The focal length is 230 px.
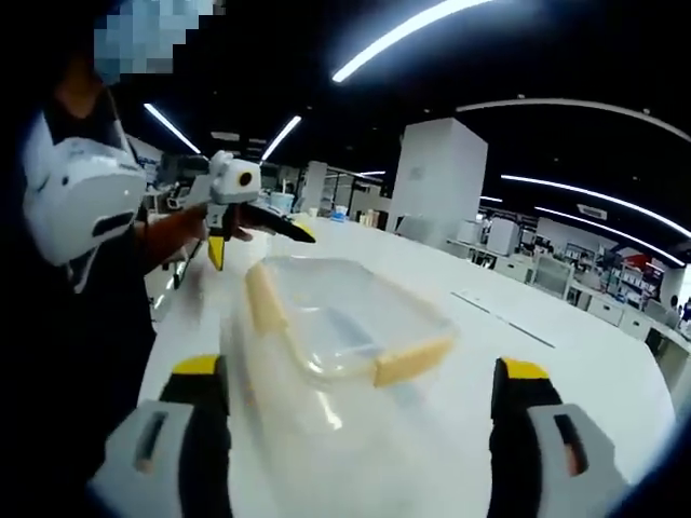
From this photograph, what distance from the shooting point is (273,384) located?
0.552 feet

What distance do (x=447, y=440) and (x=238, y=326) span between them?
25.0cm

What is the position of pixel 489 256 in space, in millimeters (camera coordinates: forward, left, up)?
(2395, -1588, 70)

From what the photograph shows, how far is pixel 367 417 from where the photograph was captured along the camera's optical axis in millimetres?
155

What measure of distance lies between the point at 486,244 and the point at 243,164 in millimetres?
2848

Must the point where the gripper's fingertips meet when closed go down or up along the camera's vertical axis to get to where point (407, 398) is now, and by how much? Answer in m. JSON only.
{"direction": "down", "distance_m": 0.072}

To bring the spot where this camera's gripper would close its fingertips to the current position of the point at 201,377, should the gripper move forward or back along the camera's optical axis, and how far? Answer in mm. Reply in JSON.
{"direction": "back", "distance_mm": 55}

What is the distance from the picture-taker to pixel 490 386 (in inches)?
7.87

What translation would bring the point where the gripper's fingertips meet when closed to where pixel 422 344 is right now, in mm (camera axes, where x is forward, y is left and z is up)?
(11, -32, 1)

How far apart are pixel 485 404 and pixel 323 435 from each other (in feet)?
0.537

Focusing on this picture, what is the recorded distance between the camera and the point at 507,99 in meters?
1.731

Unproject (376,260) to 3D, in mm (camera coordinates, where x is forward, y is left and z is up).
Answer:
(721, -62, 5)

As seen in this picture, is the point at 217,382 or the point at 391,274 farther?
the point at 391,274

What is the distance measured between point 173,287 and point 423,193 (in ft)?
10.926

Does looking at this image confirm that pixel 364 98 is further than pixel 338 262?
Yes

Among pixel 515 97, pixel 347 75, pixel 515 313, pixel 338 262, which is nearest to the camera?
pixel 338 262

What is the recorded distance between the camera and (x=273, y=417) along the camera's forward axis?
5.30 inches

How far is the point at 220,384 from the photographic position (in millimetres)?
76

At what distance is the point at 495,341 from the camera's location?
31.0cm

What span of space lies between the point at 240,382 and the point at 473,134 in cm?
396.3

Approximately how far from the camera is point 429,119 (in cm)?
304.5

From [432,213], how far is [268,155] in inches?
179.06

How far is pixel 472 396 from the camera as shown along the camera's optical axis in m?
0.186

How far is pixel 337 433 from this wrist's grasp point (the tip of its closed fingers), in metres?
0.077

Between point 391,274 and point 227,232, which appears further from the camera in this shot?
point 391,274

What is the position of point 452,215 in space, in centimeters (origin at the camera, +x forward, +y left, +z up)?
(302.1, -138.0, 67.5)

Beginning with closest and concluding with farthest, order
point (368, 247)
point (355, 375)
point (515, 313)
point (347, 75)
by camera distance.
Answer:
point (355, 375) < point (515, 313) < point (368, 247) < point (347, 75)
